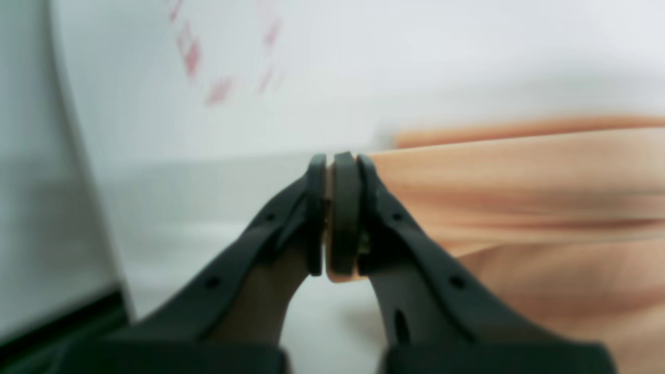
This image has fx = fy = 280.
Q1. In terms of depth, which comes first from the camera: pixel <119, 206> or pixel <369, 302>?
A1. pixel <369, 302>

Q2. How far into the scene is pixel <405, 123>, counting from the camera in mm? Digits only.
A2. 197

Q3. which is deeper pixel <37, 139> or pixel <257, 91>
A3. pixel <37, 139>

